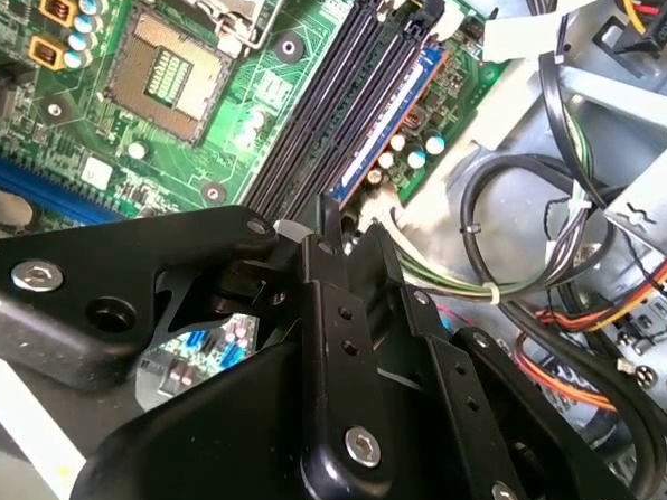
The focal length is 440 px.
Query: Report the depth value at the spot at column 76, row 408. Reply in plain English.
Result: The depth of the spot at column 76, row 408 is 62 mm.
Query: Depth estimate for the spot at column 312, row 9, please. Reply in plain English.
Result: The spot at column 312, row 9 has a depth from the camera of 173 mm.
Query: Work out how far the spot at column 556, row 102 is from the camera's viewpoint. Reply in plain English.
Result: From the lens, the spot at column 556, row 102 is about 160 mm away.
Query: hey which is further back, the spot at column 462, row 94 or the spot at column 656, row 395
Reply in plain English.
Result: When the spot at column 462, row 94 and the spot at column 656, row 395 are compared by camera distance, the farther is the spot at column 656, row 395.
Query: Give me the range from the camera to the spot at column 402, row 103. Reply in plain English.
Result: Relative to the camera, the spot at column 402, row 103 sits at a depth of 163 mm.
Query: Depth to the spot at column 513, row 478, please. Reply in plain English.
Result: Relative to the camera, the spot at column 513, row 478 sits at a depth of 71 mm.
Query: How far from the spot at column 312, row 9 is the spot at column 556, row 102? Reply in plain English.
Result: Taking depth into account, the spot at column 556, row 102 and the spot at column 312, row 9 are 99 mm apart.
